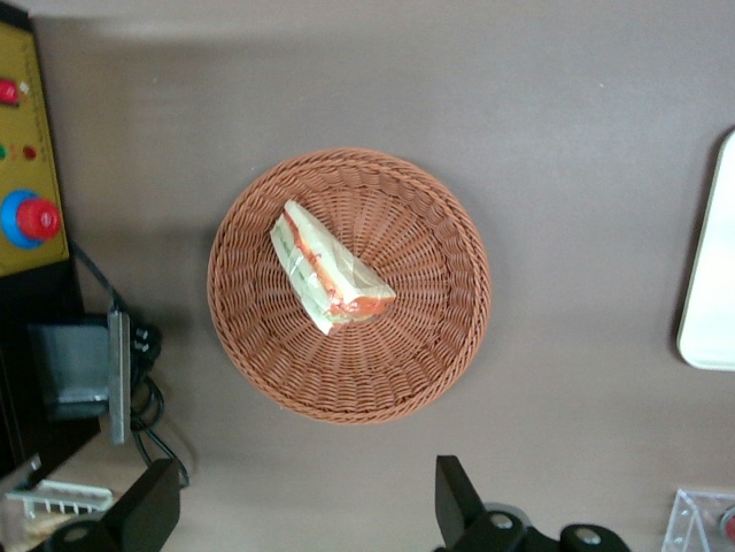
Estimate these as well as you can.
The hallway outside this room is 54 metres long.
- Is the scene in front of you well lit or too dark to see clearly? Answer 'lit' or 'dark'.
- Lit
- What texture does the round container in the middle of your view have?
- It has a woven, wicker-like texture.
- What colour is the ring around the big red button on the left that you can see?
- Blue
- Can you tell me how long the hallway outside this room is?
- 54 metres
- Between the spot at pixel column 66, row 534 and the spot at pixel column 89, row 54, how much farther out is the latter?
- 37.4cm
- Looking at this photo, what's the depth of the spot at pixel column 180, row 191?
- 49.7cm
- Which is farther away in this picture, the brown counter located at column 575, row 138 or the spot at pixel column 402, row 478?
- the spot at pixel column 402, row 478
- For this image, determine the depth of the sandwich located at column 326, row 270.
- 42.5cm
